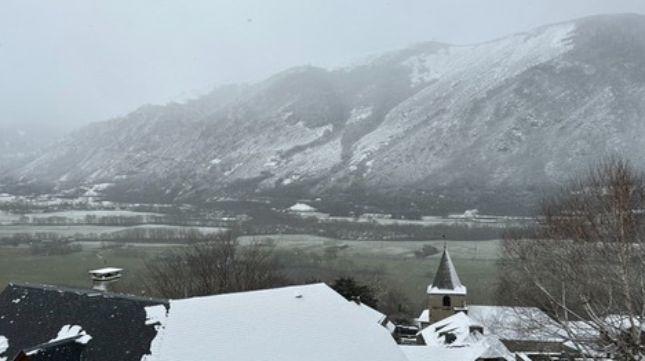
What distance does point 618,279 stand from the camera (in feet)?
74.0

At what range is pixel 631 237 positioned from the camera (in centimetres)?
2156

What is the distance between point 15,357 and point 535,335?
20.3 m

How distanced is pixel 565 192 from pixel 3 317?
23.2m

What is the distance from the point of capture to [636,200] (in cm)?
2151

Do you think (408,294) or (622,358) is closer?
(622,358)

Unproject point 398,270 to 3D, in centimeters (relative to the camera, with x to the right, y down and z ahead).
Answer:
(999, 1195, 7955)

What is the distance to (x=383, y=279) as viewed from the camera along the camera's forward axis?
71775 mm

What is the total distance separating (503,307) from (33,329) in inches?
1798

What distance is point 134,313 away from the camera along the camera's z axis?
1807 cm

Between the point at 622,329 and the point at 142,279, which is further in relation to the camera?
the point at 142,279

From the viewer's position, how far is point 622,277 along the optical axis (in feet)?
68.4

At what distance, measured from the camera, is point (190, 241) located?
62.7m

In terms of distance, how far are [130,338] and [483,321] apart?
4744 cm

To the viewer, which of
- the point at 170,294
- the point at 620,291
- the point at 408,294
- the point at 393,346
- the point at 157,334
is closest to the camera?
the point at 157,334

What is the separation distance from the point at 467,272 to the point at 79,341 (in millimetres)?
65185

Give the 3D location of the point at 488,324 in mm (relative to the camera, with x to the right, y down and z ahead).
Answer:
(15448, 13505, 56611)

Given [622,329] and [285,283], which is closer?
[622,329]

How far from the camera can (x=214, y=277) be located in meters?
45.6

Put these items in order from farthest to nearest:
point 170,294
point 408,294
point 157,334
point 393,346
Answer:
point 408,294, point 170,294, point 393,346, point 157,334

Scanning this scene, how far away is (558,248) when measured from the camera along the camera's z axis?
24.3 meters

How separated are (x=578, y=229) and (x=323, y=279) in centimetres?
4197

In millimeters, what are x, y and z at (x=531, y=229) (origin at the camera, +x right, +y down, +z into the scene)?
(10510, 2517, 31029)
